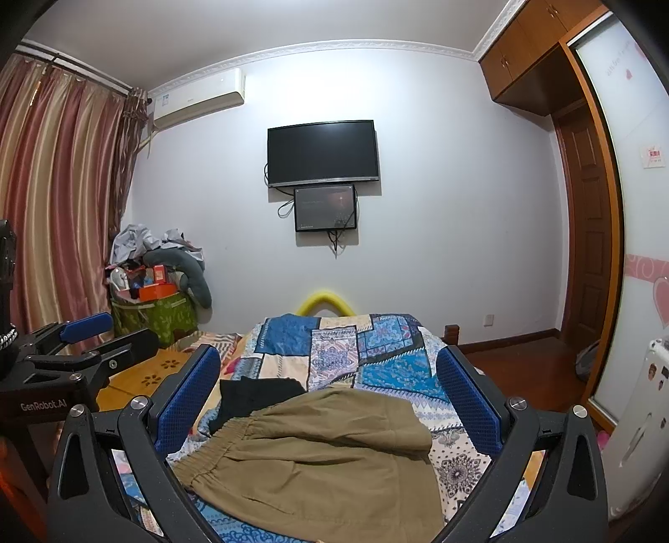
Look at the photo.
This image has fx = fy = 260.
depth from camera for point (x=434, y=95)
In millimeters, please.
1479 mm from the camera.
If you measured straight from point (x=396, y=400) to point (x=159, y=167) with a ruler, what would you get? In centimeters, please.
Approximately 233.7 cm.
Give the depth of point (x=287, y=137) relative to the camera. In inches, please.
Somewhere near 61.1 in.
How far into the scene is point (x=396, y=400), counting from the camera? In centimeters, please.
Roughly 52.1 cm.
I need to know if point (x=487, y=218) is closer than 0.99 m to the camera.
No.
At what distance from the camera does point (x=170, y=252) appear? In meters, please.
1.586 m from the camera.
